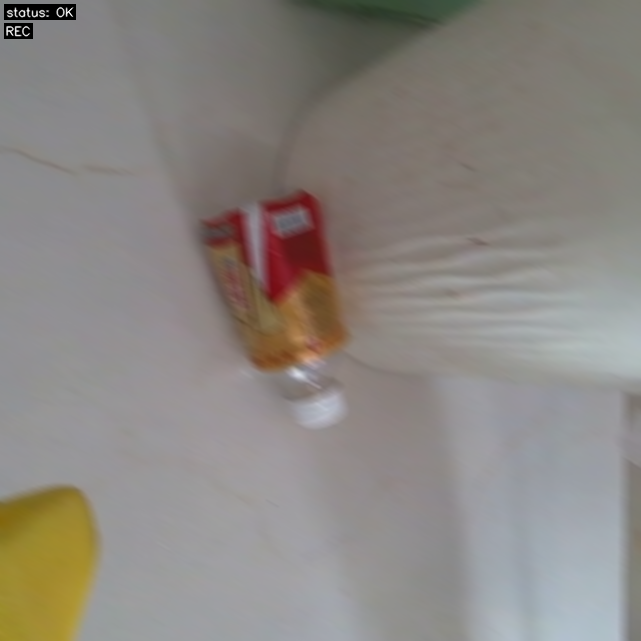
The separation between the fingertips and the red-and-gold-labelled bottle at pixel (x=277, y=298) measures 9in.
